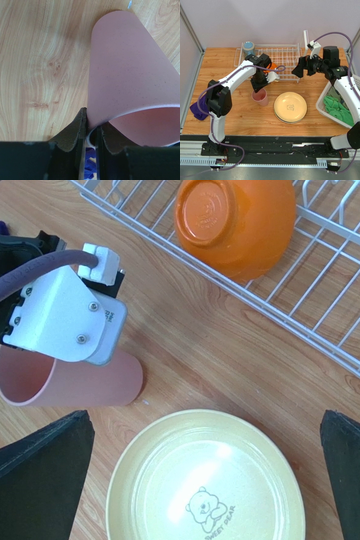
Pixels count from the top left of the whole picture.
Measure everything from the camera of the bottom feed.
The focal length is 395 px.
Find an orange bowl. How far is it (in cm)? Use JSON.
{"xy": [239, 212], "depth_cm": 31.2}
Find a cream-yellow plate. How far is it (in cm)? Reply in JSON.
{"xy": [206, 505], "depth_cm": 38.9}
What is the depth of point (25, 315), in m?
0.233
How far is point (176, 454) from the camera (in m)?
0.407
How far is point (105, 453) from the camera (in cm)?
45.2
